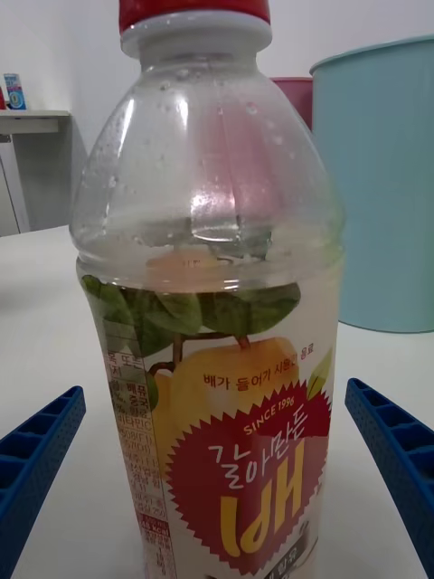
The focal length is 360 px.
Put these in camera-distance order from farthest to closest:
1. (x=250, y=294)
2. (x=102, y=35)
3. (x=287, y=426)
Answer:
1. (x=102, y=35)
2. (x=287, y=426)
3. (x=250, y=294)

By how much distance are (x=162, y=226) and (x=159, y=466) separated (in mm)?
61

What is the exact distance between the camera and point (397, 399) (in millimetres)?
239

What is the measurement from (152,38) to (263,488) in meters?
0.102

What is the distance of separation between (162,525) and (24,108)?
1665 mm

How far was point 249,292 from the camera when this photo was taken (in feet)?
0.216

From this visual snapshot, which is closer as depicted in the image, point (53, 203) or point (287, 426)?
point (287, 426)

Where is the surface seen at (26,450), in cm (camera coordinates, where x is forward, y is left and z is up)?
(10.6, 5.6, -4.7)

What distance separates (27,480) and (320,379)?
79mm

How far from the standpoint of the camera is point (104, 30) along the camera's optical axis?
38.30 inches

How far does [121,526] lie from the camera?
16.8 centimetres

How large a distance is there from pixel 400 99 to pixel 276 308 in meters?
0.258

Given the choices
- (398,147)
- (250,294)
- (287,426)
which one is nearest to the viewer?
(250,294)

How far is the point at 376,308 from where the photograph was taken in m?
0.314

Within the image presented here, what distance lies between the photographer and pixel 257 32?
0.070 m

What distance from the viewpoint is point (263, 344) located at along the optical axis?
0.071 meters

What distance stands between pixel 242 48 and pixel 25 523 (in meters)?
0.121

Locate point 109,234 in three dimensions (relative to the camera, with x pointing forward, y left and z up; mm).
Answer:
(70, 20, 11)

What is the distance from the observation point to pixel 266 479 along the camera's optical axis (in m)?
0.086

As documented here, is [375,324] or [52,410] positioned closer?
[52,410]

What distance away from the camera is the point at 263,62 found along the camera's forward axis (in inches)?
23.73

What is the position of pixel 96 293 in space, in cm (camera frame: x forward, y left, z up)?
(7.4, 2.4, 0.0)

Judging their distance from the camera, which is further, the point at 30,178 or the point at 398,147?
the point at 30,178
